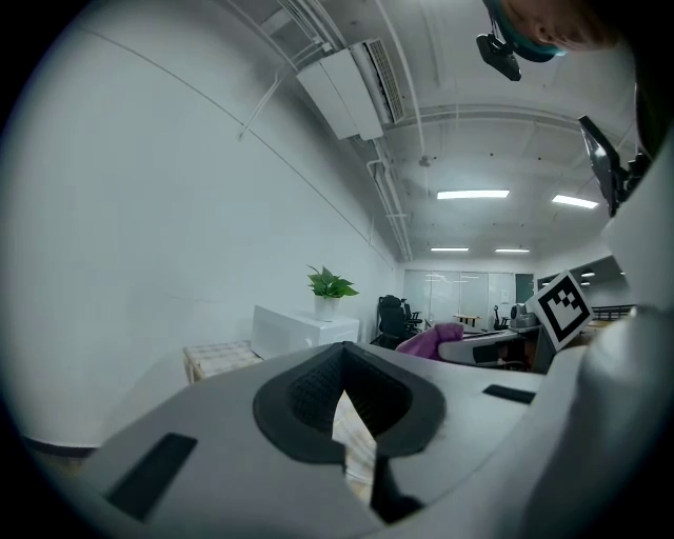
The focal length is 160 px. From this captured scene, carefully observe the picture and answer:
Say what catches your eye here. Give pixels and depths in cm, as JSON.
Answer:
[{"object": "white microwave", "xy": [295, 328], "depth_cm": 56.8}]

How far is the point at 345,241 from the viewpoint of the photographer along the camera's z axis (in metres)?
2.23

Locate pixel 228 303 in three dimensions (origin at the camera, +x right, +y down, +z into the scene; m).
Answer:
(-0.697, 0.233, 0.863)

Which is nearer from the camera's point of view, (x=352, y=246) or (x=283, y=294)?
(x=283, y=294)

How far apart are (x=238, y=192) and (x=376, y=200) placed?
125.24 inches

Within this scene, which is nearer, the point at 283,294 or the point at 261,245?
the point at 261,245

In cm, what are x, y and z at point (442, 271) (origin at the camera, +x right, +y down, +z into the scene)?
(373.7, 16.4, 514.9)

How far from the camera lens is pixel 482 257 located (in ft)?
14.80

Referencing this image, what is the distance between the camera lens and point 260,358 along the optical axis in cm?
66.8

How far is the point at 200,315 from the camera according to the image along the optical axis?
2.322 ft

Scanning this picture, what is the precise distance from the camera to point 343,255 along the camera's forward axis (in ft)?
7.19

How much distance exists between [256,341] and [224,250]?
1.874ft

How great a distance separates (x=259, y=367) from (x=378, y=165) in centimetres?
253.2

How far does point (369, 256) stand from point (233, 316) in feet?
8.51

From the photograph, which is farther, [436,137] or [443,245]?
[443,245]

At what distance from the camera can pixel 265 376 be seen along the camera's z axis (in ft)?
0.21

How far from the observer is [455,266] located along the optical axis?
16.238ft

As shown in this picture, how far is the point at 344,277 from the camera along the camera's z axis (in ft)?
7.39
